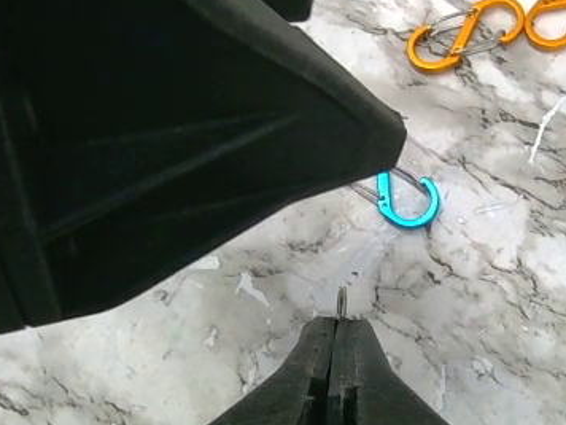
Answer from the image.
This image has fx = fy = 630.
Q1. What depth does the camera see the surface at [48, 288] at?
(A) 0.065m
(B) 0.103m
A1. B

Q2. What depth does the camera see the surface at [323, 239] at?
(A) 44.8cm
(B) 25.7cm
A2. B

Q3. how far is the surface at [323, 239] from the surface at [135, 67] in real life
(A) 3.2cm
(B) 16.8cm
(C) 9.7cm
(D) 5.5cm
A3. B

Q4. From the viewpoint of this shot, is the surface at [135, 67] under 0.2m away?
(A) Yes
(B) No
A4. A

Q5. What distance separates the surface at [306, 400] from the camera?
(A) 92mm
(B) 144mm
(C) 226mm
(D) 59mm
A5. A

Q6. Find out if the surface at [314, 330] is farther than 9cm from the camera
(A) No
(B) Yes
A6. B

